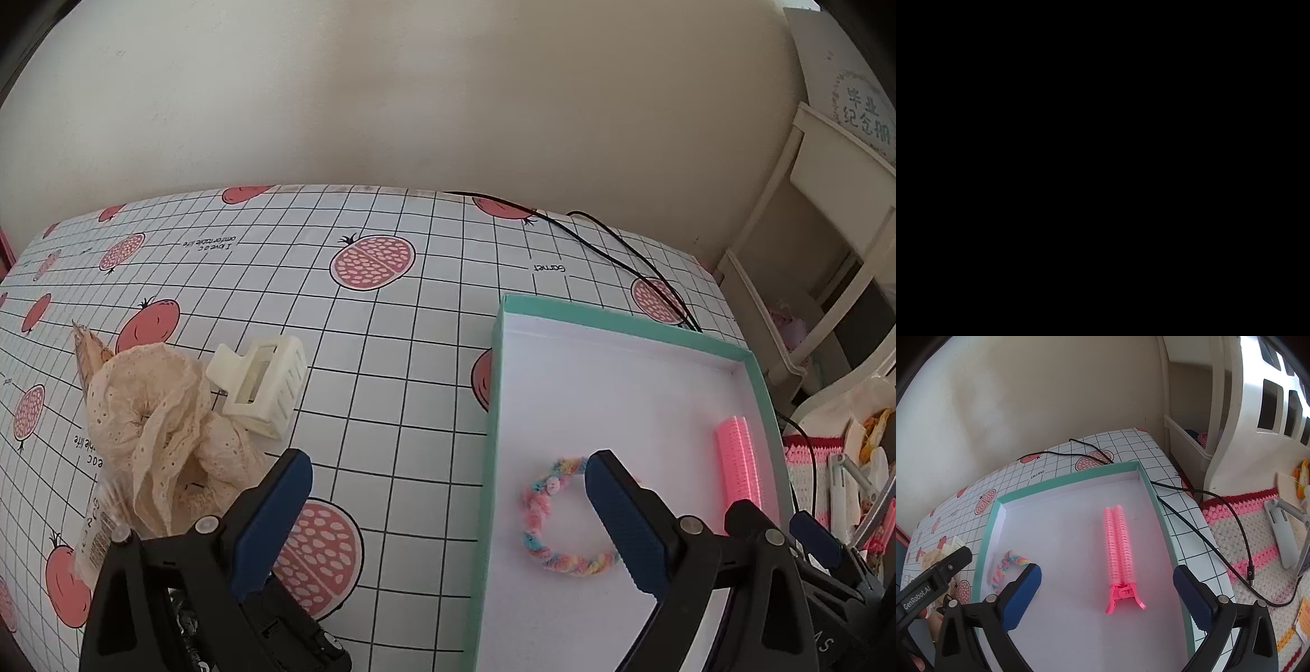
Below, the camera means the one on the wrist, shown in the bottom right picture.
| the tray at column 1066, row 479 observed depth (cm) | 21 |
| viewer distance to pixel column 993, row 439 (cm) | 34 |
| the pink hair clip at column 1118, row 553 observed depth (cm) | 14 |
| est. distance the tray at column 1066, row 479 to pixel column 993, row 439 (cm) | 35 |
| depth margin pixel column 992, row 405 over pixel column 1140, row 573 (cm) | 11 |
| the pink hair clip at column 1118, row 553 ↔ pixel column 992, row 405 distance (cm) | 47 |
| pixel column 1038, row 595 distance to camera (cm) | 15 |
